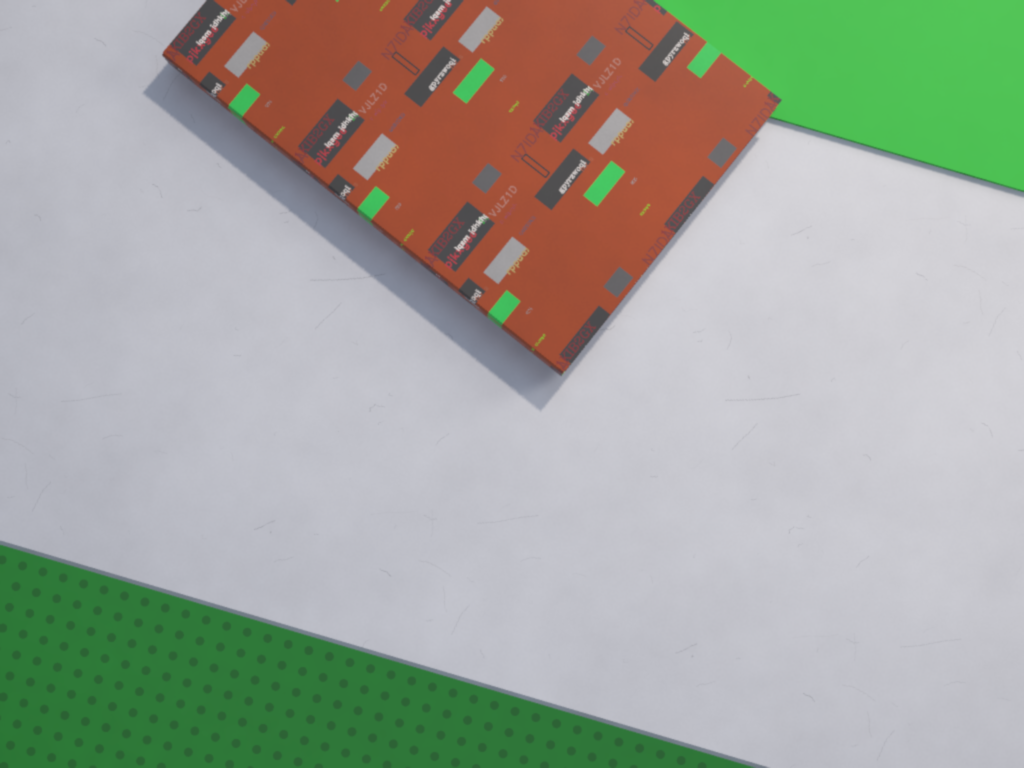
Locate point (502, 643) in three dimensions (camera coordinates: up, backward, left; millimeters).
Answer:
(-109, -531, 4)

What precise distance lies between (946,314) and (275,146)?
0.966 feet

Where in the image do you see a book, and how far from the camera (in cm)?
[492, 135], 53.2 cm

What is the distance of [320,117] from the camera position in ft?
1.748

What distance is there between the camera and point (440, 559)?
53.3cm

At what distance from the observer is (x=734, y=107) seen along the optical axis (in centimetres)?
53.3

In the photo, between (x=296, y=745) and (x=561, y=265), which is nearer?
(x=561, y=265)

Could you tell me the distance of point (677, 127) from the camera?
53.2 centimetres

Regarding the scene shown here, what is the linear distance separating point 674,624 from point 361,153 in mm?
237

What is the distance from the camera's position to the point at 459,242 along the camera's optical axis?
1.735 feet

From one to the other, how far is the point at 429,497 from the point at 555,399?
6.8 centimetres

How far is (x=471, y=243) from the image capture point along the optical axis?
52.9 cm

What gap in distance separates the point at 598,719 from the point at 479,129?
0.828 feet

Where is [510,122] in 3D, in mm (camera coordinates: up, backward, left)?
(110, -533, 1)

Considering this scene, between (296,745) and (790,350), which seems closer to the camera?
(790,350)

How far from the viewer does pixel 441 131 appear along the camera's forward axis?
532mm

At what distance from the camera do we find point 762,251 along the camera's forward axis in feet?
1.783
